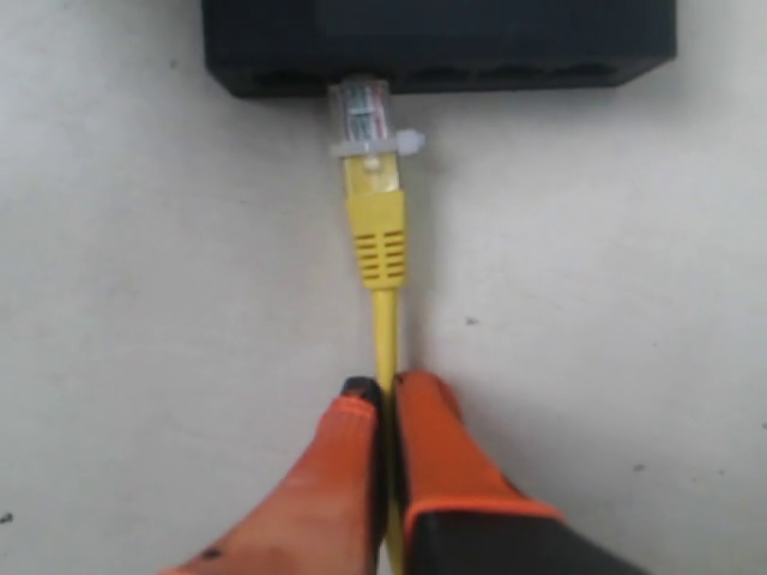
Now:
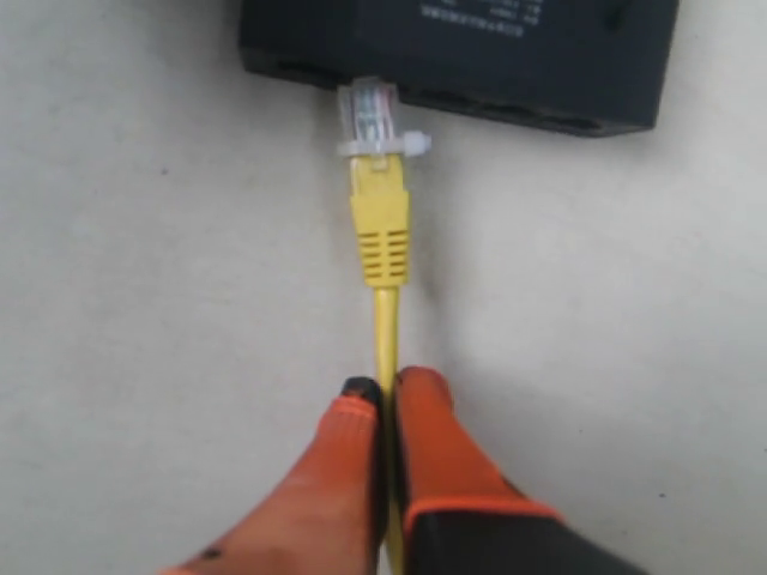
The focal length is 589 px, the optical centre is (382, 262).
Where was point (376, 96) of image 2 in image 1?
moved
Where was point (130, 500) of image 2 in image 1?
[152, 419]
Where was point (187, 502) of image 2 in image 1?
[212, 423]
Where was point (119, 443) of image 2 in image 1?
[139, 357]
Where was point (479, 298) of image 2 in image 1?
[521, 190]
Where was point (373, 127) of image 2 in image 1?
moved
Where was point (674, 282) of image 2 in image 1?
[754, 163]
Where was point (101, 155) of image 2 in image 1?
[112, 51]
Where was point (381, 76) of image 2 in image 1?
moved
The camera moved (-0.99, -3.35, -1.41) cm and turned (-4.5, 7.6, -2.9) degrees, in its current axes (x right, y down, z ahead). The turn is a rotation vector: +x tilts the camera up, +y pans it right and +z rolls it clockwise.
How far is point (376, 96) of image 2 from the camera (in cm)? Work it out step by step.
In image 1: it moved, so can't triangulate
Depth ≈ 11.0 cm
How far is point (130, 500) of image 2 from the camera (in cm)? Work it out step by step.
In image 1: (152, 419)
Lens distortion: small
Without the rotation = (152, 419) rotated by (4.5, -7.6, 2.9) degrees = (54, 364)
Parallax in y = 364 - 500 = -136 px
Pixels from centre = 364 - 262 = 102 px
Depth = (focal length × move down - pixels from centre × move ahead) / parallax = (589 × (-3.35) - 102 × (-1.41)) / (-136) = (-1973.15 - (-143.82)) / (-136) = -1829.33 / (-136) = 13.5 cm
